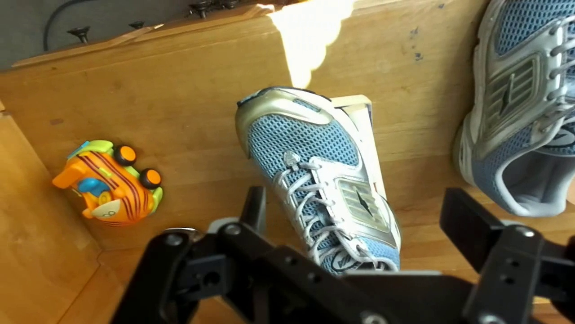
please estimate depth for the toy car seen at 117,180
(A) 22.4 centimetres
(B) 41.0 centimetres
(B) 41.0 centimetres

Verify: width of the toy car seen at 117,180 > 4.8 centimetres?
(A) No
(B) Yes
(B) Yes

